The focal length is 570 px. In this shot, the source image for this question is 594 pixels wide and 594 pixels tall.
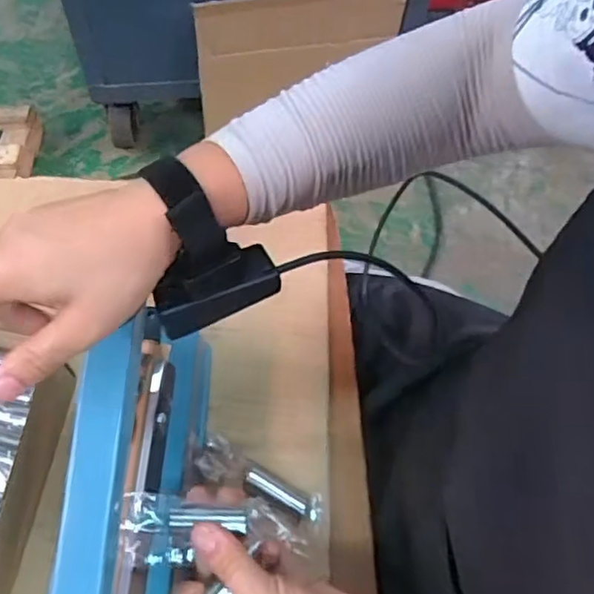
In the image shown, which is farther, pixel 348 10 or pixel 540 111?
pixel 348 10

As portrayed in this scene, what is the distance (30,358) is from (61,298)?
0.034m

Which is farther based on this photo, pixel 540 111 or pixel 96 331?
pixel 540 111

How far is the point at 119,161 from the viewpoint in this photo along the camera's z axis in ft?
4.202

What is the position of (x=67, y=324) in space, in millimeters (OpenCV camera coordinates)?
(-111, 14, 269)

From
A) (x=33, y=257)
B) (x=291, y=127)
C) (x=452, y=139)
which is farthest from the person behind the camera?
(x=452, y=139)

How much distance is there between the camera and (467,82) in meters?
0.317

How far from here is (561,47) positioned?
0.275m

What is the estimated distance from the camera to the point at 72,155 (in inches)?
49.67

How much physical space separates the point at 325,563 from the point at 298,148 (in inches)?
12.28

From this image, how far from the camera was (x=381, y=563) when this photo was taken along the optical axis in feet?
1.558

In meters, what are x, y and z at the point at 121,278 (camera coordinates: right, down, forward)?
(-0.086, -0.009, 0.272)

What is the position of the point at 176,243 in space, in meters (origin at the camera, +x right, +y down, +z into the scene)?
(-0.060, -0.026, 0.276)

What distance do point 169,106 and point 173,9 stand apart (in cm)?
34.0

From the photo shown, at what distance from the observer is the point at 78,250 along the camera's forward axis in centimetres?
26.4

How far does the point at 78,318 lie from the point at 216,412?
24.4cm

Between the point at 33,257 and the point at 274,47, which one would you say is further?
the point at 274,47

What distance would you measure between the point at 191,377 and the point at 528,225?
99.4 centimetres

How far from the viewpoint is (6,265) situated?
257mm

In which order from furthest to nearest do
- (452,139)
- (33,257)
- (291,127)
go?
(452,139) → (291,127) → (33,257)

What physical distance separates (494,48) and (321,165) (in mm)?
109

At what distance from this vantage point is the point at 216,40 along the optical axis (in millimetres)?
1003

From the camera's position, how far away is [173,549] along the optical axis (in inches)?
14.67
